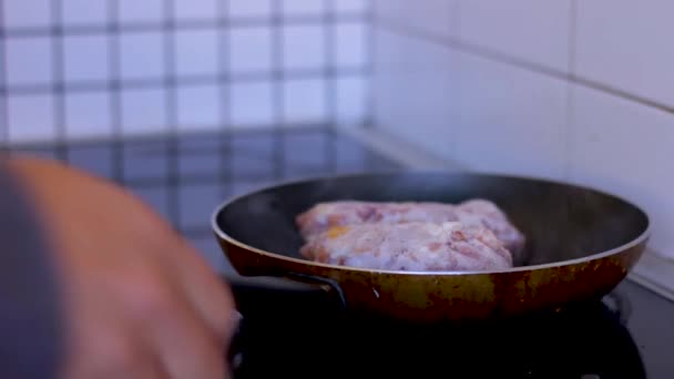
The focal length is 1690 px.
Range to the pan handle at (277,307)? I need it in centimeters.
Looks like 87.9 centimeters.

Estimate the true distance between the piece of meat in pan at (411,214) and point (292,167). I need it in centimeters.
39.3 centimeters or so.

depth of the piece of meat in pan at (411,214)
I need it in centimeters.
It's about 101.8 centimeters away.

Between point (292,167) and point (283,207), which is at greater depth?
point (292,167)

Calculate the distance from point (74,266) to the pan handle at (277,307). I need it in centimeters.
Somewhere around 26.1 centimeters.

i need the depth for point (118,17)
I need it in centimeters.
It's roughly 148.2 centimeters from the lens.

